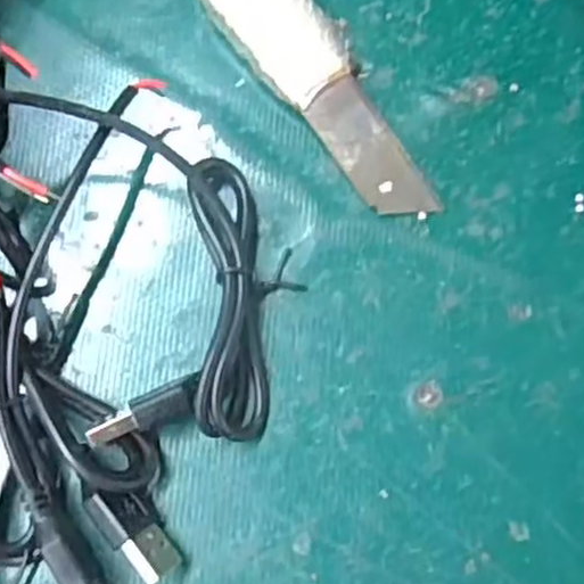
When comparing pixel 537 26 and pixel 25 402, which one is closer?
pixel 25 402

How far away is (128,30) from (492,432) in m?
0.16

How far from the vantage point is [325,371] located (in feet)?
0.73

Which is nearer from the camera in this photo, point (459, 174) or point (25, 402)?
point (25, 402)

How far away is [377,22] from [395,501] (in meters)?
0.14

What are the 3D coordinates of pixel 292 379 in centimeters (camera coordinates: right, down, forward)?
(0.0, 2.4, 22.2)

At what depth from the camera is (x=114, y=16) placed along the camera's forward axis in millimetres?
245

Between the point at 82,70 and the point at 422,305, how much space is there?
12.1 centimetres

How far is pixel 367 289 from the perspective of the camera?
227 mm

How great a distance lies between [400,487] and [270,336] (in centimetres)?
5.3

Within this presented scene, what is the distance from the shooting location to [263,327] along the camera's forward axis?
22.4 cm

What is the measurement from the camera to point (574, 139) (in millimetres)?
235

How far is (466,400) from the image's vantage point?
221 millimetres

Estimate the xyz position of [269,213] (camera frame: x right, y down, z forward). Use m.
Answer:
(-0.007, -0.022, 0.232)

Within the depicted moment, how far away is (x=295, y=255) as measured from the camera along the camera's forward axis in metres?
0.23

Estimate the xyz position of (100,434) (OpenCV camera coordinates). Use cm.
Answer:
(-4.8, 3.6, 20.3)

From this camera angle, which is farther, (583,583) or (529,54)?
(529,54)

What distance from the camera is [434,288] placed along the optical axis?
0.746 feet

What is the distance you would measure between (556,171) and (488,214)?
0.02 meters

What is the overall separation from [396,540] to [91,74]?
158 millimetres

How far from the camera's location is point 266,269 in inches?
8.97
